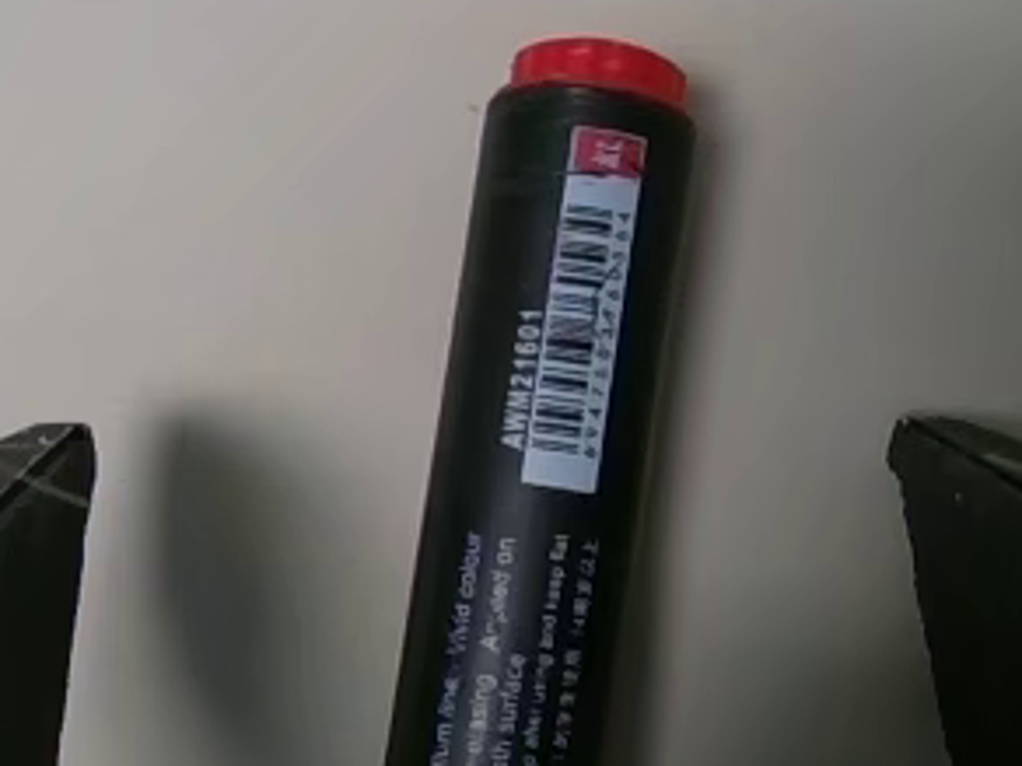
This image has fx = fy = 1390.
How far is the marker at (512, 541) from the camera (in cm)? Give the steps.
Actual size ≈ 1.8 cm
Edge pixels: (422, 528), (637, 561)
Size in pixels = sqrt((637 - 422)^2 + (561 - 528)^2) = 218 px
Distance = focal length * actual size / size in pixels = 1390 * 1.8 / 218 = 11.5 cm
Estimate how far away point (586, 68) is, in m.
0.116
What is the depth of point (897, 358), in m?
0.121
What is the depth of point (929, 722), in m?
0.118
